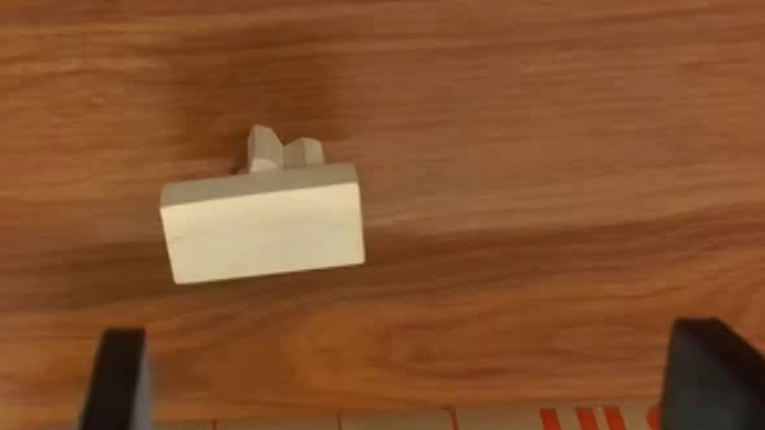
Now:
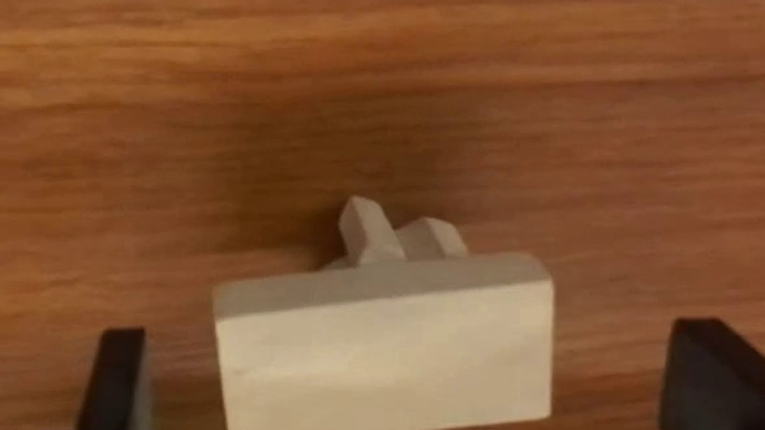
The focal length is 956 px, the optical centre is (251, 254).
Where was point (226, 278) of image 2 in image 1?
[173, 179]
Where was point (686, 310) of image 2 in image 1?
[477, 195]
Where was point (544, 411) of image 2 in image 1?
[360, 259]
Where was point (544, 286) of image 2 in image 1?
[354, 185]
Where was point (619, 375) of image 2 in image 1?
[438, 236]
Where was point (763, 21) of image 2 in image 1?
[511, 10]
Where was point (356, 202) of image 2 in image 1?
[257, 129]
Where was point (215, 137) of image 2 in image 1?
[165, 89]
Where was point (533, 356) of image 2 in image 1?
[351, 227]
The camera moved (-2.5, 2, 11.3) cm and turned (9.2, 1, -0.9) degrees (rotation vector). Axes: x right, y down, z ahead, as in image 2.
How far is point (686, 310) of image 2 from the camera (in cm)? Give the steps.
In image 1: (477, 195)
Lens distortion: small
With the camera's turn undone = (477, 195) rotated by (-9.2, -1, 0.9) degrees = (460, 352)
Shift in x = 460 - 686 = -226 px
Pixels from centre = 460 - 251 = 209 px
Depth = (focal length * move right - pixels from centre * move ahead) / shift = (956 * (-2.5) - 209 * 11.3) / (-226) = (-2390 - 2361.7) / (-226) = -4751.7 / (-226) = 21.0 cm
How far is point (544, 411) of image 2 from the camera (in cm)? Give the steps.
In image 1: (360, 259)
Lens distortion: small
With the camera's turn undone = (360, 259) rotated by (-9.2, -1, 0.9) degrees = (343, 415)
Shift in x = 343 - 544 = -201 px
Pixels from centre = 343 - 251 = 92 px
Depth = (focal length * move right - pixels from centre * move ahead) / shift = (956 * (-2.5) - 92 * 11.3) / (-201) = (-2390 - 1039.6) / (-201) = -3429.6 / (-201) = 17.1 cm
